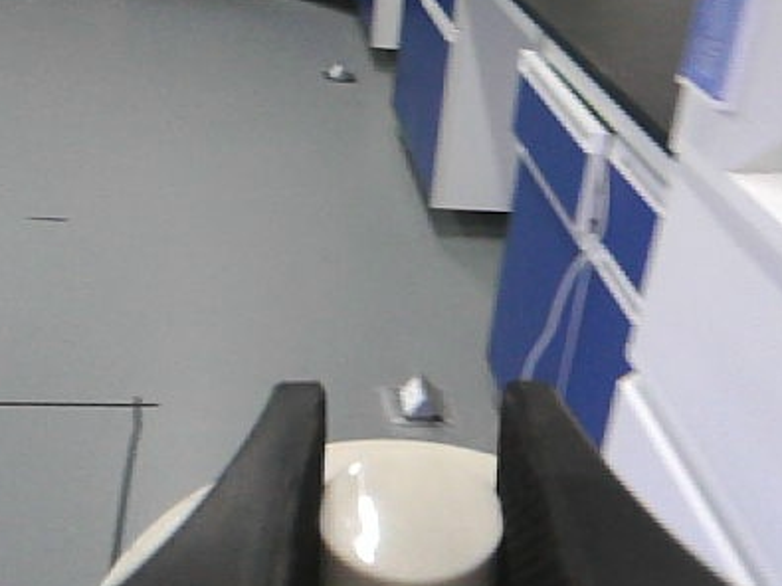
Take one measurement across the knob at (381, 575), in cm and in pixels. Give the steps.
Actual size ≈ 1.8 cm
Edge pixels: (321, 573), (493, 579)
Size in the image = √((493 - 321)² + (579 - 573)²) = 172 px
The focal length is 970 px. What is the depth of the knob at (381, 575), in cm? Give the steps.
Distance = focal length × actual size / size in the image = 970 × 1.8 / 172 = 10.2 cm
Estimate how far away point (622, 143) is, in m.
1.196
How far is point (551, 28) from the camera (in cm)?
143.0
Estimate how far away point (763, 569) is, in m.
0.637
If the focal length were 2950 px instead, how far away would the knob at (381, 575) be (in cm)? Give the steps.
Distance = focal length × actual size / size in the image = 2950 × 1.8 / 172 = 30.9 cm
